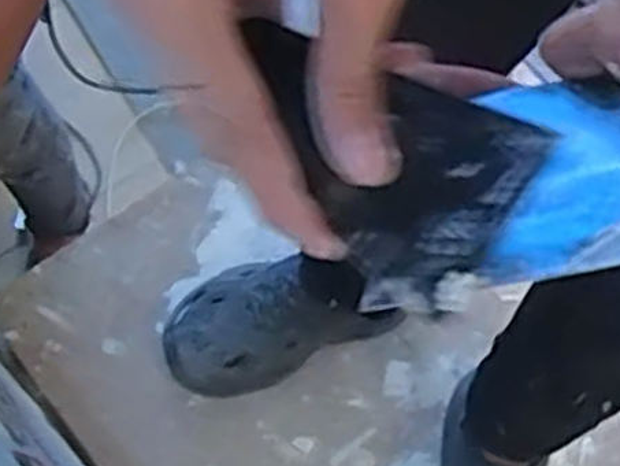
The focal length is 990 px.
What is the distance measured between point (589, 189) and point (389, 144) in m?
0.06

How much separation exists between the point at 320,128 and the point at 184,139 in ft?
5.12

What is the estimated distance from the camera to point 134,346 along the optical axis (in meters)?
1.00

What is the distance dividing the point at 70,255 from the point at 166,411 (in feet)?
0.64

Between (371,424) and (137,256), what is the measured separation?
30.0 centimetres

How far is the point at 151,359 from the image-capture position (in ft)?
3.28

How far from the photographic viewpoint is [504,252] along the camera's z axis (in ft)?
0.92

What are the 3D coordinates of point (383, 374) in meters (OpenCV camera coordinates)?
(0.076, 0.147, 1.030)

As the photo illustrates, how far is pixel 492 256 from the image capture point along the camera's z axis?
0.915 feet

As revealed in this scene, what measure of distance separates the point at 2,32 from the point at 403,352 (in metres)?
0.54

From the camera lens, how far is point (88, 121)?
1.74 m

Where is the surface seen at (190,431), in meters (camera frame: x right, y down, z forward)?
(-0.119, 0.197, 0.972)

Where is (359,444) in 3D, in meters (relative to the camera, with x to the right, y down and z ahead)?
(0.049, 0.213, 0.995)

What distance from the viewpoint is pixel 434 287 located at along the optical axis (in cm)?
27.6

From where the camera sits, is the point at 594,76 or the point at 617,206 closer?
the point at 617,206

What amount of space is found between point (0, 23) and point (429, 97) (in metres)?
0.46

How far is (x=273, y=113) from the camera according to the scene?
0.27 meters

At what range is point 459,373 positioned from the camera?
3.407 feet

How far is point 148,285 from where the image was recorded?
1.03 meters
